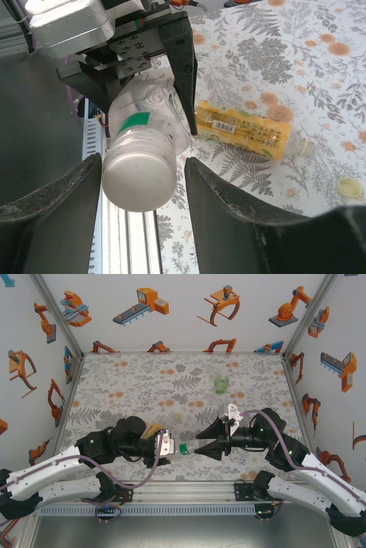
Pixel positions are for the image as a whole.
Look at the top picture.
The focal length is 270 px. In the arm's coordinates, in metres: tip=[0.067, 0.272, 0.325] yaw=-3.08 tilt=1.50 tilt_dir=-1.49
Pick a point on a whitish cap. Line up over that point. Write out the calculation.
Whitish cap: pixel (137, 182)
Spot straight below the gripper: (142, 162)
Gap right in the picture ≈ -0.002 m
Gap up in the picture ≈ -0.014 m
Picture right, in the arm's axes = (cos(yaw), sin(yaw)) = (cos(-3.08), sin(-3.08)) = (-0.998, -0.062)
Picture up, in the arm's axes = (-sin(yaw), cos(yaw)) = (0.062, -0.998)
Move = gap right × picture right + gap up × picture up = -0.002 × (-0.998, -0.062) + (-0.014) × (0.062, -0.998) = (0.001, 0.014) m
New position = tip + move = (0.067, 0.272) + (0.001, 0.014) = (0.068, 0.286) m
Length of the move = √(0.001² + 0.014²) = 0.014 m
Lined up already (within 0.02 m)? 0.014 < 0.02, so yes
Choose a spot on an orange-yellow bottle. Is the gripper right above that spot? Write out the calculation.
Orange-yellow bottle: pixel (243, 128)
Spot straight below the gripper: (142, 162)
Gap right in the picture ≈ 0.118 m
Gap up in the picture ≈ 0.188 m
Picture right, in the arm's axes = (cos(yaw), sin(yaw)) = (cos(-3.08), sin(-3.08)) = (-0.998, -0.062)
Picture up, in the arm's axes = (-sin(yaw), cos(yaw)) = (0.062, -0.998)
Move = gap right × picture right + gap up × picture up = 0.118 × (-0.998, -0.062) + 0.188 × (0.062, -0.998) = (-0.106, -0.195) m
New position = tip + move = (0.067, 0.272) + (-0.106, -0.195) = (-0.039, 0.077) m
Length of the move = √((-0.106)² + (-0.195)²) = 0.222 m
Lined up (within 0.02 m)? 0.222 ≥ 0.02, so no
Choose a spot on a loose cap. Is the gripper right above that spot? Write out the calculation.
Loose cap: pixel (349, 186)
Spot straight below the gripper: (142, 162)
Gap right in the picture ≈ 0.267 m
Gap up in the picture ≈ 0.101 m, after correcting for the viewing angle (in raw pixels, the point is below the landing spot)
Picture right, in the arm's axes = (cos(yaw), sin(yaw)) = (cos(-3.08), sin(-3.08)) = (-0.998, -0.062)
Picture up, in the arm's axes = (-sin(yaw), cos(yaw)) = (0.062, -0.998)
Move = gap right × picture right + gap up × picture up = 0.267 × (-0.998, -0.062) + 0.101 × (0.062, -0.998) = (-0.260, -0.117) m
New position = tip + move = (0.067, 0.272) + (-0.260, -0.117) = (-0.193, 0.155) m
Length of the move = √((-0.260)² + (-0.117)²) = 0.285 m
Lined up (within 0.02 m)? 0.285 ≥ 0.02, so no
